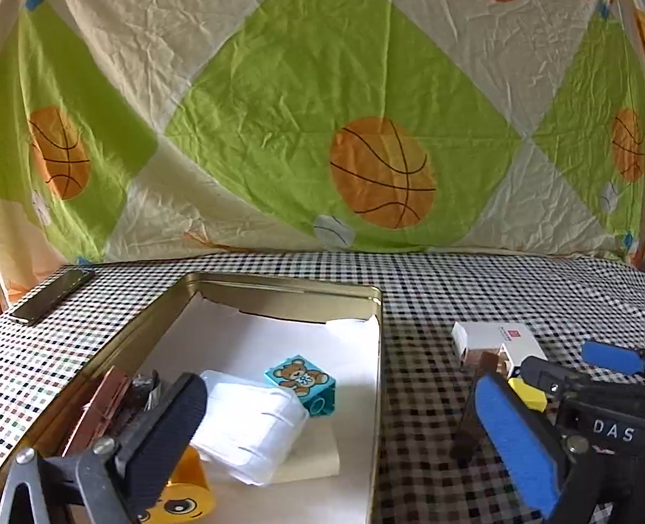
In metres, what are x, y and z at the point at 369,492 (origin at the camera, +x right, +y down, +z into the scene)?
(0.024, 0.124, 0.142)

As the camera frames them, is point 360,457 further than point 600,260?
No

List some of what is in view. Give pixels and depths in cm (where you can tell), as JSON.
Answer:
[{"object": "gold tin box", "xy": [296, 292], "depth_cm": 30.7}, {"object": "teal bear block", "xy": [301, 379], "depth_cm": 19.8}, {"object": "white packet", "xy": [254, 424], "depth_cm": 15.1}, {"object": "basketball-print sheet", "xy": [349, 105], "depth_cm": 39.2}, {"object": "yellow face block", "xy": [184, 497], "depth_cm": 11.3}, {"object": "yellow cube", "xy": [529, 392]}]

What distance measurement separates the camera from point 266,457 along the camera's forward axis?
13.9cm

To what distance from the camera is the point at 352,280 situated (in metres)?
0.42

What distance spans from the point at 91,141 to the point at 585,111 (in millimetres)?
817

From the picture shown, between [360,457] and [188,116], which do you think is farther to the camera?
[188,116]

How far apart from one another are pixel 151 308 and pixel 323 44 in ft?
1.21

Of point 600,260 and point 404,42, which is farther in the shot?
point 600,260

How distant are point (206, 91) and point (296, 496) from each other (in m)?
0.44

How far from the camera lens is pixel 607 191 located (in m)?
0.45

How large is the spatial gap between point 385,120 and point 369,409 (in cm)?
35.4

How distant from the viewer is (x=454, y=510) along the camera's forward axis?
0.13 meters

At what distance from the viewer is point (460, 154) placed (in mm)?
424

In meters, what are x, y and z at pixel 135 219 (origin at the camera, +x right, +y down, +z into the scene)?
(-0.287, -0.069, 0.437)

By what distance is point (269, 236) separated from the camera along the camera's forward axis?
486 mm

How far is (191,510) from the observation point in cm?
11.8

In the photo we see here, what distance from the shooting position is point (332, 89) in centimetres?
38.2
